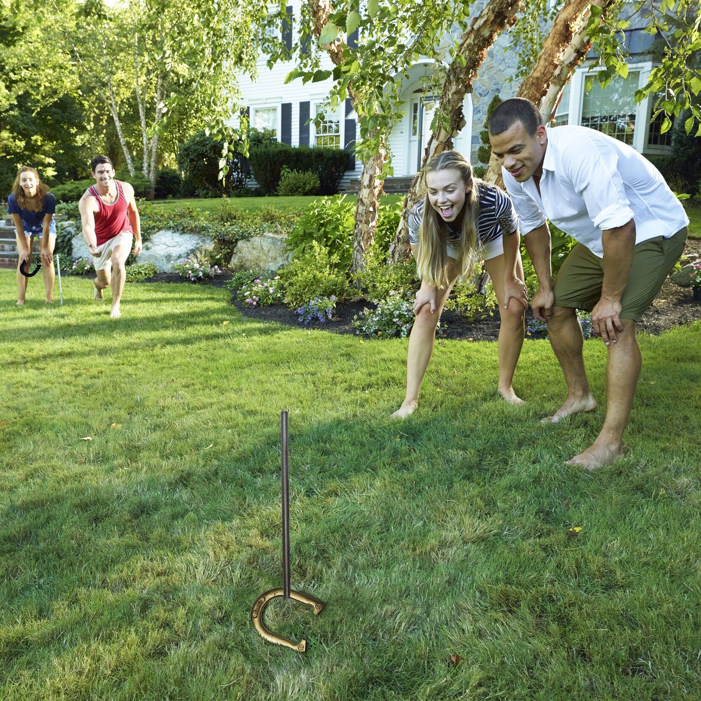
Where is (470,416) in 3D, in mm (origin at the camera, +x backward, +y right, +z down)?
(-3906, 756, 412)

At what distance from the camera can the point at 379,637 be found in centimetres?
207

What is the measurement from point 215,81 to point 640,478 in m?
4.92

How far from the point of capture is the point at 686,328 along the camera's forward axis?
19.4 ft

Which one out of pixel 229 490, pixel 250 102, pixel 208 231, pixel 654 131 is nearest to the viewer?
pixel 229 490

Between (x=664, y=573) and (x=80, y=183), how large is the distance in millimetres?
18947

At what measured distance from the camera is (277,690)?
73.0 inches

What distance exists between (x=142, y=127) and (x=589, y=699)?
23510 mm

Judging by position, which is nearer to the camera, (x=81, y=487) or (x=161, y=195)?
(x=81, y=487)

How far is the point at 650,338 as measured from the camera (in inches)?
221

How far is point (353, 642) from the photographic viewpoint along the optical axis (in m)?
2.04

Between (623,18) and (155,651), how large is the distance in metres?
16.7

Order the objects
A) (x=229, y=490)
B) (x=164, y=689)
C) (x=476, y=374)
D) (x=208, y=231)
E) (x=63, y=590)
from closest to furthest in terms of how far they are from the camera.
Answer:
1. (x=164, y=689)
2. (x=63, y=590)
3. (x=229, y=490)
4. (x=476, y=374)
5. (x=208, y=231)

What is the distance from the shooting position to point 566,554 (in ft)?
8.02

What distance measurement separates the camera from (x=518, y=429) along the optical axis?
3684 mm

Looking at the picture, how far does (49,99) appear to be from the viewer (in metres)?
24.1

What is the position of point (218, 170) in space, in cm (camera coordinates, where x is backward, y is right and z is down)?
(-1959, -417, -568)

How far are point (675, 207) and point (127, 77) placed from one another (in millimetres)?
23935

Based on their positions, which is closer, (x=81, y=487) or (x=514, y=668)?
(x=514, y=668)

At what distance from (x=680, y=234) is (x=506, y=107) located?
1074 millimetres

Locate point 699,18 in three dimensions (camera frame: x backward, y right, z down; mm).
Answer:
(-3912, 2197, -2088)

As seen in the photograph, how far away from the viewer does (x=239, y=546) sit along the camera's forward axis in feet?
8.55

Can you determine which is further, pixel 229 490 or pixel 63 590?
pixel 229 490
